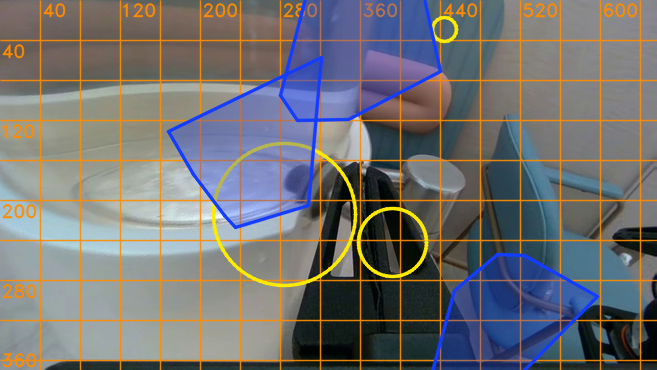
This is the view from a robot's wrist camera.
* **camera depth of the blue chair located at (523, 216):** 681 mm
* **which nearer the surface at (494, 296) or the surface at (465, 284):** the surface at (494, 296)
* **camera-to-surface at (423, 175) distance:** 144 mm
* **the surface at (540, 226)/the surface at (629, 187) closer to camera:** the surface at (540, 226)
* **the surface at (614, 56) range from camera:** 893 mm
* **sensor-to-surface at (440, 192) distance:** 142 mm
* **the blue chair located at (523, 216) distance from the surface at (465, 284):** 794 mm
